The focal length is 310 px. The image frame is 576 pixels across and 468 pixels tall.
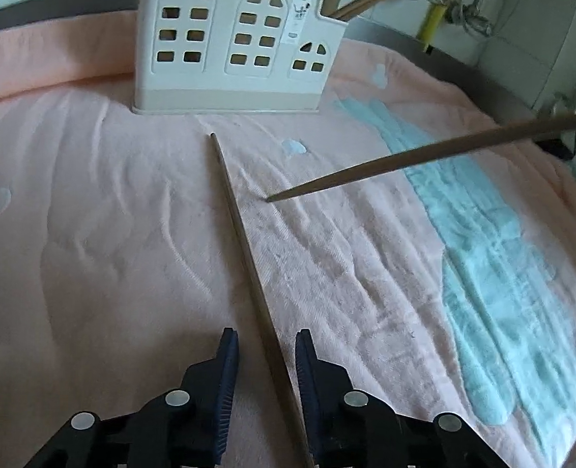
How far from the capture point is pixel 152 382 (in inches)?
3.98

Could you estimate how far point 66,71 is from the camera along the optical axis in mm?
241

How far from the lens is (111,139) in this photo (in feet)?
0.655

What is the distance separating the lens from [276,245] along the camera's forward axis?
167mm

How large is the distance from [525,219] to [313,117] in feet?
0.947

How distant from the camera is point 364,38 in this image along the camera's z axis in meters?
0.391

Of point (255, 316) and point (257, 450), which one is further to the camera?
point (255, 316)

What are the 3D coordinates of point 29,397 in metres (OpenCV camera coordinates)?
(-0.099, 0.061, 0.077)

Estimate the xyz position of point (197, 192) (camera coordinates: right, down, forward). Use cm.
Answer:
(-5.4, -2.5, 18.1)

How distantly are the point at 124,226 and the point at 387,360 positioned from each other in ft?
0.490

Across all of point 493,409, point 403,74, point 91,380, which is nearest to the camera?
point 91,380

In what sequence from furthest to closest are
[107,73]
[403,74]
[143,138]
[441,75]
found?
[441,75]
[403,74]
[107,73]
[143,138]

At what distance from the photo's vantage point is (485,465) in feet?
0.146

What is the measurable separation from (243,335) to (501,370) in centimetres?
15.9

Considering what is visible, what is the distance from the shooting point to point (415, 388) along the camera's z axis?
5.03 inches

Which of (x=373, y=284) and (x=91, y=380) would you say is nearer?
(x=91, y=380)

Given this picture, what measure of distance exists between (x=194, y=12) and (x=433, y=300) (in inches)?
10.40

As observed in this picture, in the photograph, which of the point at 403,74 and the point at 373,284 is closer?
the point at 373,284

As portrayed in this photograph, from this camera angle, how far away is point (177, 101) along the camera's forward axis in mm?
243

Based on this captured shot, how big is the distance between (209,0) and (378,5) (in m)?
0.332

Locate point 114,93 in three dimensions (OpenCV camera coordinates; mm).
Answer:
(-168, -144, 255)

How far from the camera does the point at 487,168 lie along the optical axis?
38.1 cm

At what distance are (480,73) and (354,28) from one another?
363 millimetres
